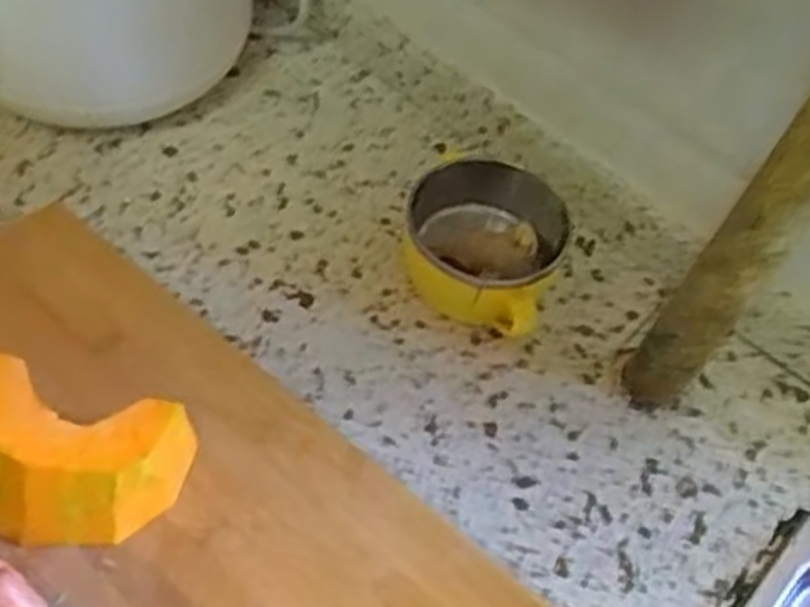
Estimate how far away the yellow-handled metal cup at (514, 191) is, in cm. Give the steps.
Opposite edges: (406, 206), (562, 257)
Actual span ≈ 10.1 cm
Span in pixels = sqrt((562 - 406)^2 + (257 - 206)^2) = 164 px
Focal length ≈ 950 px
Distance = focal length * actual span / span in pixels = 950 * 10.1 / 164 = 58.5 cm
